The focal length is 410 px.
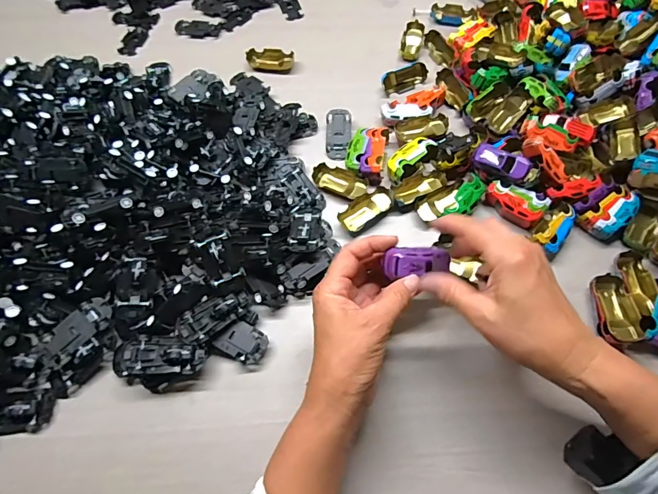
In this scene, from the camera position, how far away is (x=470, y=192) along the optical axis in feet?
1.380

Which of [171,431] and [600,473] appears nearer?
[600,473]

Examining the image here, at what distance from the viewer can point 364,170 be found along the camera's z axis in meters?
0.447

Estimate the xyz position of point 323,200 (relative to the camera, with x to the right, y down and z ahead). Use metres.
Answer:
(-0.003, -0.054, 0.459)

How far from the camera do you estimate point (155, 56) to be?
1.894 feet

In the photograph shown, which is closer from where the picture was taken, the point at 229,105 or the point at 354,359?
the point at 354,359

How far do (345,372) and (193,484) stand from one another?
0.608 feet

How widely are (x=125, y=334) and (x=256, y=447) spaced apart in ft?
0.519

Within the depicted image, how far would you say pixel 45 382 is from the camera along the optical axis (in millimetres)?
412

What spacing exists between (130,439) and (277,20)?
0.547 meters

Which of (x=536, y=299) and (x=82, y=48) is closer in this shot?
(x=536, y=299)

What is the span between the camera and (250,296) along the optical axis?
404 millimetres

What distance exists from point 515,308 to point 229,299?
0.250 m

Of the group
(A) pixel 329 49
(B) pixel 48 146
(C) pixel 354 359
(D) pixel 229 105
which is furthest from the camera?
(A) pixel 329 49

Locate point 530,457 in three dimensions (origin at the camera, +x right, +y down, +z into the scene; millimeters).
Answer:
(173, 177, 348)

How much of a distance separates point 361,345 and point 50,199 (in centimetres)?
31.6

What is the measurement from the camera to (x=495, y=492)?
1.135ft

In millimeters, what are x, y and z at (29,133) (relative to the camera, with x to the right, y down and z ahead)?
(-313, -124, 465)

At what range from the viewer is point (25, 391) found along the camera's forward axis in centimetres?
41.2

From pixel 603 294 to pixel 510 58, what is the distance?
0.313 m

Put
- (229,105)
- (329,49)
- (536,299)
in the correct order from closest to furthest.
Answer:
(536,299) < (229,105) < (329,49)

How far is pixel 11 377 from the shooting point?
1.336 ft

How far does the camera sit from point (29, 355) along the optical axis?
0.412 metres
